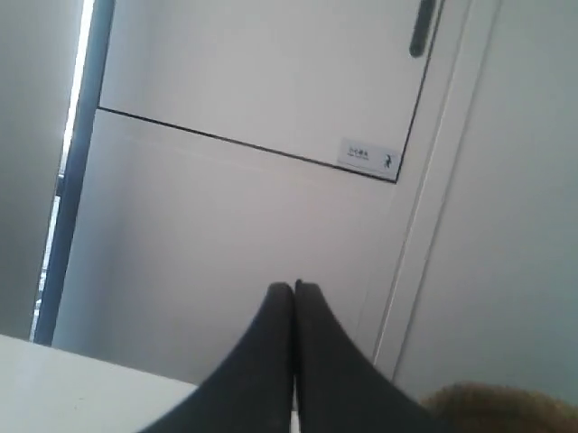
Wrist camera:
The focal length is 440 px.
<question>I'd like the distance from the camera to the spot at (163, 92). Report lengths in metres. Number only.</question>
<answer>1.179</answer>
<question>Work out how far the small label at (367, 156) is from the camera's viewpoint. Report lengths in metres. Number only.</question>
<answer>1.143</answer>
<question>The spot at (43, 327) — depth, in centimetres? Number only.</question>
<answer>118.8</answer>
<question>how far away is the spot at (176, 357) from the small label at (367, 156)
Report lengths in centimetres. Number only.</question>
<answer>74.1</answer>
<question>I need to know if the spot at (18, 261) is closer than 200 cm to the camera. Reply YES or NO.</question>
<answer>YES</answer>
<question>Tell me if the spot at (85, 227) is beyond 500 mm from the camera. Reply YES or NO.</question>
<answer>YES</answer>
